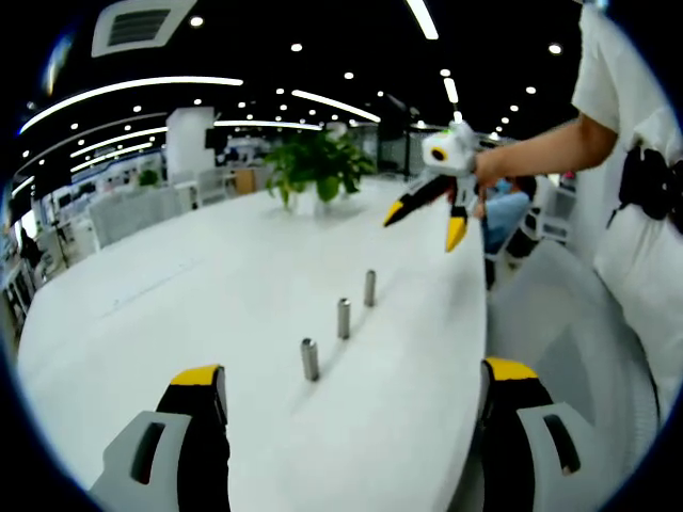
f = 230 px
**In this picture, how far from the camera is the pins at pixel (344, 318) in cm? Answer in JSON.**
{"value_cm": 26}

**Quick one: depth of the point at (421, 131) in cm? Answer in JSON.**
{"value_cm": 474}

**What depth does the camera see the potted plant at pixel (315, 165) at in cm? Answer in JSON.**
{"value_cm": 64}

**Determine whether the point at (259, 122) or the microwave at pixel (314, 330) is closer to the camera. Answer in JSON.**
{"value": null}

